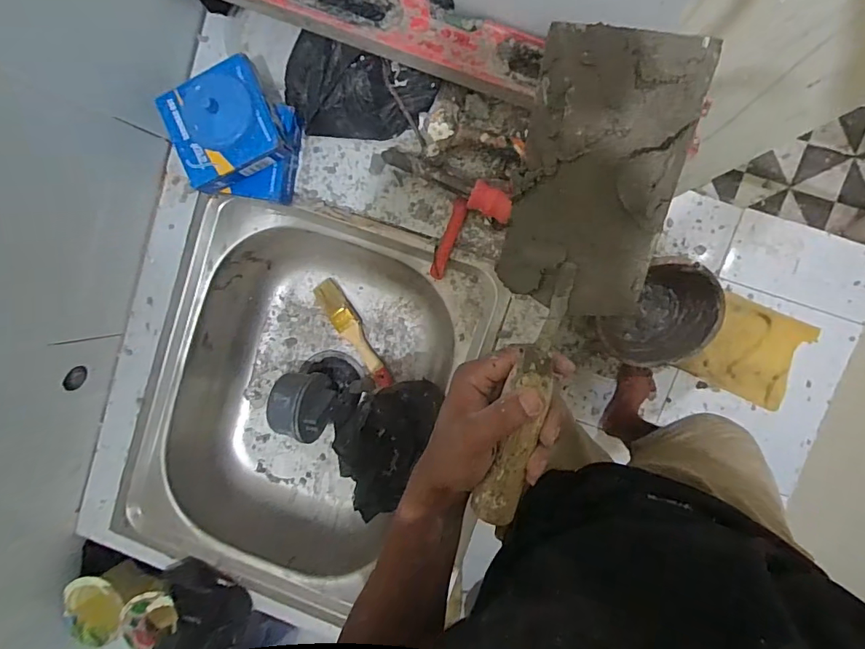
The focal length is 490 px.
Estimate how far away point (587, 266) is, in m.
0.309
